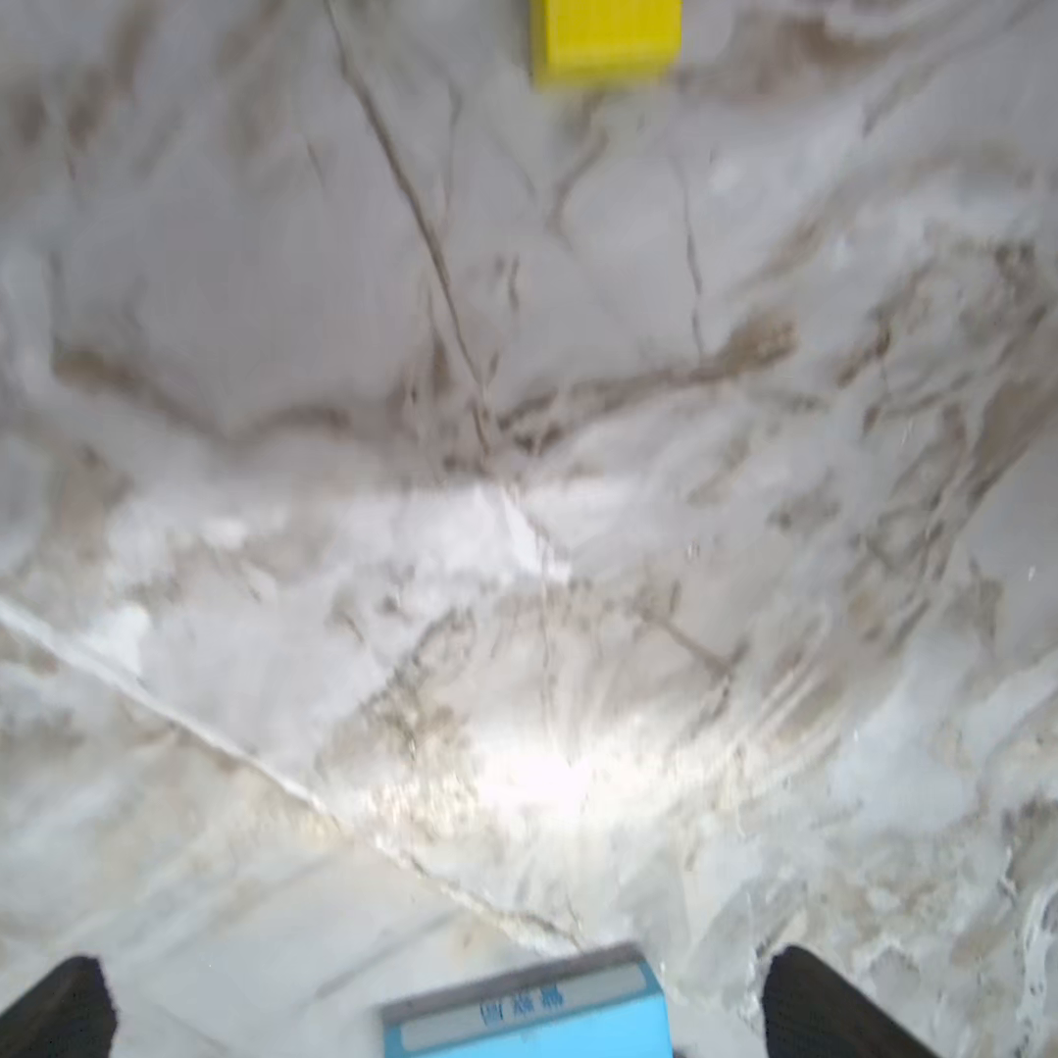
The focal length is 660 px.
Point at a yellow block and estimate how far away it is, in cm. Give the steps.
Location: (595, 38)
Opposite edges: (533, 42), (680, 42)
Size in pixels = 680 - 533 = 147 px
Physical size ≈ 3.1 cm
Distance = focal length · physical size / size in pixels = 660 · 3.1 / 147 = 13.9 cm
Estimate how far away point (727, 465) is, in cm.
17.5
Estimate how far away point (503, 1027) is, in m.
0.198
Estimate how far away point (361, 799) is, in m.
0.189
